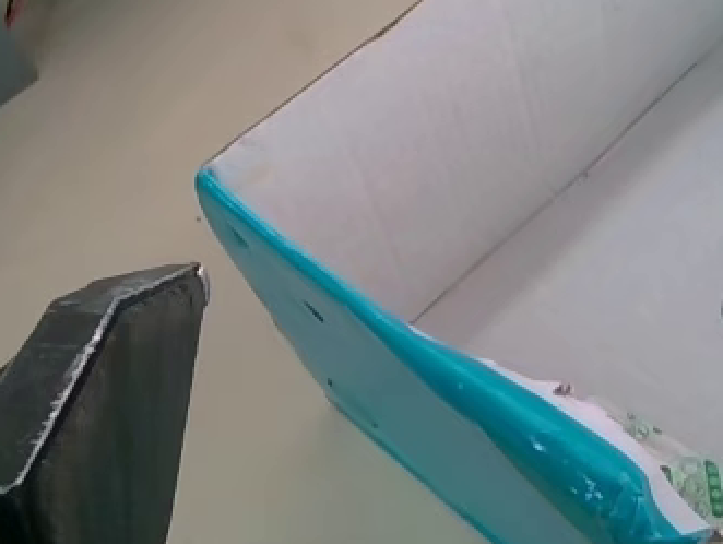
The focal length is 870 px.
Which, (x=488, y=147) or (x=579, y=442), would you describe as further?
(x=488, y=147)

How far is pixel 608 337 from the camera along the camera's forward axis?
23.8 cm

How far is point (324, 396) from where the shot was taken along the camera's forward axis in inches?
10.01

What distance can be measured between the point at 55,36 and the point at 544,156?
0.970ft

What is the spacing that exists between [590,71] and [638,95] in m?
0.03

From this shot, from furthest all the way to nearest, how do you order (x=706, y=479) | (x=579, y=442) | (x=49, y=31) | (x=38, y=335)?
(x=49, y=31) > (x=706, y=479) > (x=579, y=442) > (x=38, y=335)

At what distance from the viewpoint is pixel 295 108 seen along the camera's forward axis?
0.19 m

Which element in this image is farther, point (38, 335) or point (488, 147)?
point (488, 147)

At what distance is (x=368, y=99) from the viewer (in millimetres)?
206

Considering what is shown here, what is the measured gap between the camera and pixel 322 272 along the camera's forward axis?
14.9 centimetres

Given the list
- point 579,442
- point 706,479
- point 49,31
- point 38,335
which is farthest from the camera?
point 49,31

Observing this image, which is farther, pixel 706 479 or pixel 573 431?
pixel 706 479

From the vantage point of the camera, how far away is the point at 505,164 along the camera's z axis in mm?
251

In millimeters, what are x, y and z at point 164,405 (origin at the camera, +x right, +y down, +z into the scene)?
(-20, 13, 89)

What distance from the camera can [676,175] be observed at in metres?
0.27

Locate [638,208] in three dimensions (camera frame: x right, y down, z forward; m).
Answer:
(0.086, -0.020, 0.265)

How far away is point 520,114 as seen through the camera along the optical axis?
245 mm

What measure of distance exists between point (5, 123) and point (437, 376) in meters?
0.33

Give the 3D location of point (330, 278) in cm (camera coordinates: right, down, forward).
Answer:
(-0.5, 0.1, 14.8)

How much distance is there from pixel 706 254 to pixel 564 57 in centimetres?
7.1

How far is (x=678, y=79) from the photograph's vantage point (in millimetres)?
298

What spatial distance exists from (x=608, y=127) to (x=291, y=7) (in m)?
0.19

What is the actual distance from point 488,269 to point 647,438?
0.241 feet
